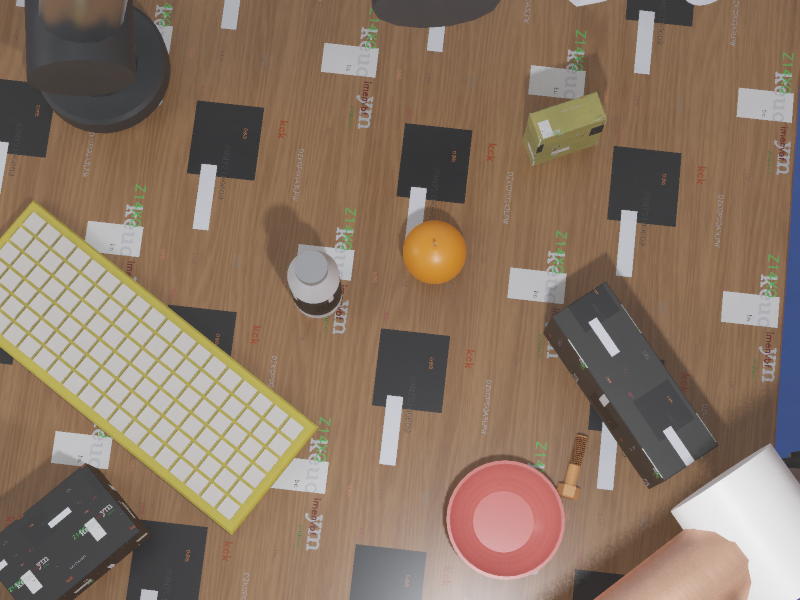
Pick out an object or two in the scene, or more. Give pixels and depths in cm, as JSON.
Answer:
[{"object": "bowl", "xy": [505, 520], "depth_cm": 153.3}, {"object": "keyboard", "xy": [142, 371], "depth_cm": 154.6}]

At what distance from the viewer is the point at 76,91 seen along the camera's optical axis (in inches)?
59.43

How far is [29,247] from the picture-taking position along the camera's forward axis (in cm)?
156.9

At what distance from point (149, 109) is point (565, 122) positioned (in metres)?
0.410

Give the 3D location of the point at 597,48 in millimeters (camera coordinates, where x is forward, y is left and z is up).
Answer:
(1626, -198, 252)

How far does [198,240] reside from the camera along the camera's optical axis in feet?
5.210

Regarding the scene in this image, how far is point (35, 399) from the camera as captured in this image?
1558mm

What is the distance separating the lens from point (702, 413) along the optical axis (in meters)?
1.556

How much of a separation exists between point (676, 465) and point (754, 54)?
444 mm

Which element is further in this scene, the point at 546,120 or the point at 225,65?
the point at 225,65

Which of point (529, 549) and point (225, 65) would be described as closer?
point (529, 549)

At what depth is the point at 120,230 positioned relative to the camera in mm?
1590

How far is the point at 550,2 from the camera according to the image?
163.5 centimetres

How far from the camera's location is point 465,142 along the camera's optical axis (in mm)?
1607

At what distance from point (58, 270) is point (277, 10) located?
342 millimetres

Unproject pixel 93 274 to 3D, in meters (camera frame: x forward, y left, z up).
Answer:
(1.564, 0.296, 0.025)

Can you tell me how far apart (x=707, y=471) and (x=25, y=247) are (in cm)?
69.2

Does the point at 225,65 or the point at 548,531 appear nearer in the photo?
the point at 548,531
